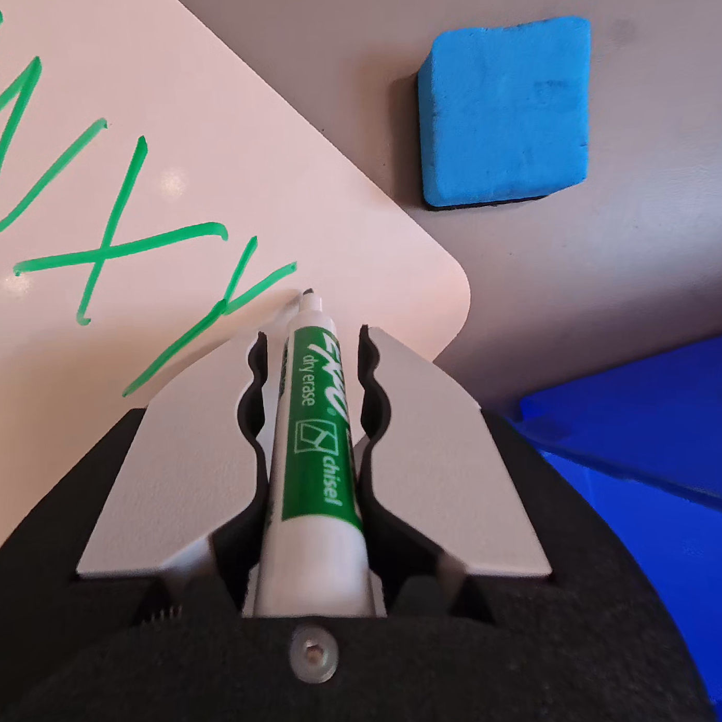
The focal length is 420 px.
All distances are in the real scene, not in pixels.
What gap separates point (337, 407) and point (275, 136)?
0.111m

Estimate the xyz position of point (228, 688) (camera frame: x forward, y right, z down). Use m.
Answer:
(0.045, -0.015, 0.037)

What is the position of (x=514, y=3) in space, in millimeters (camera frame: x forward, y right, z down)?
(152, 51, -123)

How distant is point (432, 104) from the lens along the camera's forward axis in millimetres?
137

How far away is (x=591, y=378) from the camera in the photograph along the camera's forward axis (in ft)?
0.594

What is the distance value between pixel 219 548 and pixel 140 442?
30mm

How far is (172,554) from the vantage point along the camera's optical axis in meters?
0.061

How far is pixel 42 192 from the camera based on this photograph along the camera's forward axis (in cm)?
14.1

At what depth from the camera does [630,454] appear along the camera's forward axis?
11.1 cm

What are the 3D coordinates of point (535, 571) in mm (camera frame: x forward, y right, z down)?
(66, 25, 31)

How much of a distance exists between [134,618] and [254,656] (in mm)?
19

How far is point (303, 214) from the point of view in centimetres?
15.6

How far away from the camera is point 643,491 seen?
0.199 meters

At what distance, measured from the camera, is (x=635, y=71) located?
0.532 ft

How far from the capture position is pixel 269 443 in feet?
0.566

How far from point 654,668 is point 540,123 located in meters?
0.144
